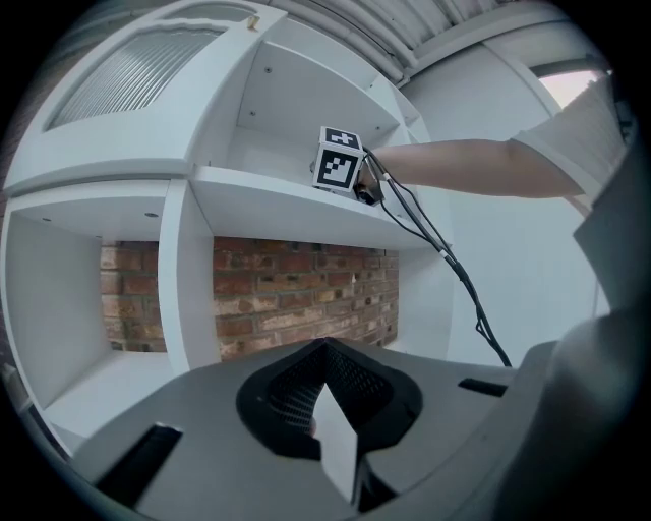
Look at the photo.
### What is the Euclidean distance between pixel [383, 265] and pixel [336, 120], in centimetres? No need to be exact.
That's roughly 64 cm.

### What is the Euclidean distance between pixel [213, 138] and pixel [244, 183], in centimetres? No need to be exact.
That's roughly 9 cm.

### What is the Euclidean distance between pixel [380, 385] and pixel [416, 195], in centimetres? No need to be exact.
That's roughly 40 cm.

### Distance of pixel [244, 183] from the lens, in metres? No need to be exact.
Somewhere near 0.12 m.

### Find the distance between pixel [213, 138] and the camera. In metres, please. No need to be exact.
I'd say 0.13 m.

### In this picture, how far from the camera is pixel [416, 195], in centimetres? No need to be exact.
I'd estimate 33 cm.

